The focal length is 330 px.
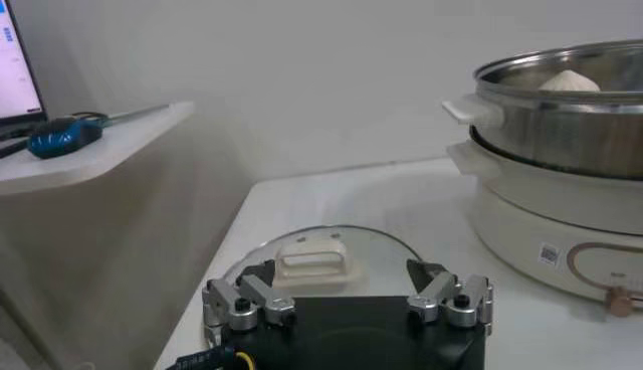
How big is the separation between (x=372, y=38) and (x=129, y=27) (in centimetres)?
46.7

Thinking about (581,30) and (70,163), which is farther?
(581,30)

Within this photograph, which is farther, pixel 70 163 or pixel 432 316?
pixel 70 163

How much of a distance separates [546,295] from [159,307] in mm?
947

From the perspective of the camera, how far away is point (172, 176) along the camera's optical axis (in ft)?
2.504

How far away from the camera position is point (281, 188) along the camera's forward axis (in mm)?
712

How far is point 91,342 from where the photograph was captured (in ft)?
3.321

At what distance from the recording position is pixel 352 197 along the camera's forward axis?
0.627 m

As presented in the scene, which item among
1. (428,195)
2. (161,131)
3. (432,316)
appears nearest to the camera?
(432,316)

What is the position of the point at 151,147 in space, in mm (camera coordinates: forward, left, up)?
(733, 388, 91)

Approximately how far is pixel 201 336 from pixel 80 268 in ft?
2.348

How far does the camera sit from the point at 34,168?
346mm

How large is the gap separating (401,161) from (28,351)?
1239mm

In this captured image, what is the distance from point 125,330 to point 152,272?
0.260 metres

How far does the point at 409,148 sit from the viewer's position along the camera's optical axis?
72.3 centimetres

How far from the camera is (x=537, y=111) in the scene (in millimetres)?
297

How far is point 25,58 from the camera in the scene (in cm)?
57.8

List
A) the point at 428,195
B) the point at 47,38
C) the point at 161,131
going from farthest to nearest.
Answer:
the point at 47,38
the point at 428,195
the point at 161,131

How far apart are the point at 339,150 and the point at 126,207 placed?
1.761 feet

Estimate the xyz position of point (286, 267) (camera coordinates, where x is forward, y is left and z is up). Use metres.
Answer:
(0.401, 0.046, -0.097)

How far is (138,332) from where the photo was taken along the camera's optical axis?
987mm

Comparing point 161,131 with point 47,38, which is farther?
point 47,38

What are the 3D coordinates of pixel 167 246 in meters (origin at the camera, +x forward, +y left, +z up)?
(0.848, 0.406, -0.151)
